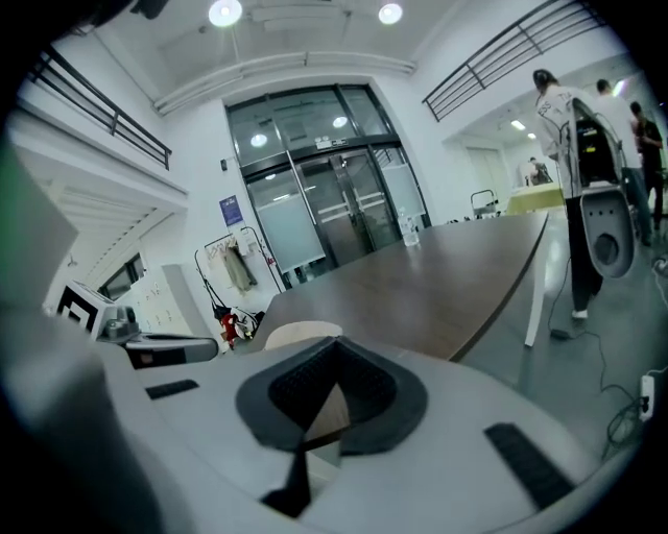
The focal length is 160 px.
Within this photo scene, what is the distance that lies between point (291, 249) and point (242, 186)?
4.524 ft

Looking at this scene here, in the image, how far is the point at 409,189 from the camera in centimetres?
313.9

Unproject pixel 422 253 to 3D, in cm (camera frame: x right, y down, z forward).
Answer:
(33.4, -4.0, 56.3)

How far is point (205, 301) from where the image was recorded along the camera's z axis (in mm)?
2213

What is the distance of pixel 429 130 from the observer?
8.963ft

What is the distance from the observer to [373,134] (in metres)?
2.948

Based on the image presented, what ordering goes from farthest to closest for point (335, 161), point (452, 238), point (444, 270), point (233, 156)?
point (335, 161) > point (233, 156) > point (452, 238) > point (444, 270)

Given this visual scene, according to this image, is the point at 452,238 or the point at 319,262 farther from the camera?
the point at 319,262

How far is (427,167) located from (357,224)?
80.22 inches

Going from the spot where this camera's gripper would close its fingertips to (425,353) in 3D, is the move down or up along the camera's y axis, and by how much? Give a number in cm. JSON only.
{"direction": "down", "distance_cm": 6.5}

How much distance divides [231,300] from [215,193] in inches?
70.38

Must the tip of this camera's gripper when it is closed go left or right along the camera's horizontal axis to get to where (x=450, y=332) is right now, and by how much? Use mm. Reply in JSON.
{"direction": "right", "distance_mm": 172}

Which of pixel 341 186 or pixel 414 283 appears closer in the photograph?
pixel 414 283

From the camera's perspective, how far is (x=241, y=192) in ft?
7.180

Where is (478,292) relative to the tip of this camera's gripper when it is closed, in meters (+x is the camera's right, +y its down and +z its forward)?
(0.268, -0.001, 0.121)

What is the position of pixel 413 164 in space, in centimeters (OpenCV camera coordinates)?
(171.4, -219.9, 291.3)

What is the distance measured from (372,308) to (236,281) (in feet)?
6.677

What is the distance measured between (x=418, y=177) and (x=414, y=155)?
0.482 meters

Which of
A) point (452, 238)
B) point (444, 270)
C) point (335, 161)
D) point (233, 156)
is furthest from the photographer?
point (335, 161)

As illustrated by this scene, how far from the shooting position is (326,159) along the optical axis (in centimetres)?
271.1

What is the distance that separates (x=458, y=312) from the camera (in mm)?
213

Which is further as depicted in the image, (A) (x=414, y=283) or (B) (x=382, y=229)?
(B) (x=382, y=229)

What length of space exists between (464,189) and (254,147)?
4.807m

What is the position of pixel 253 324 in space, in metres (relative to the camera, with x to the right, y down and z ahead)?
(-1.181, 0.869, 2.020)

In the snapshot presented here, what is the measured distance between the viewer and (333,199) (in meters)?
2.856

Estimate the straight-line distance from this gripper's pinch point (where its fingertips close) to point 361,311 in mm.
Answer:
257

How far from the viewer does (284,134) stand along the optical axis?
2543 mm
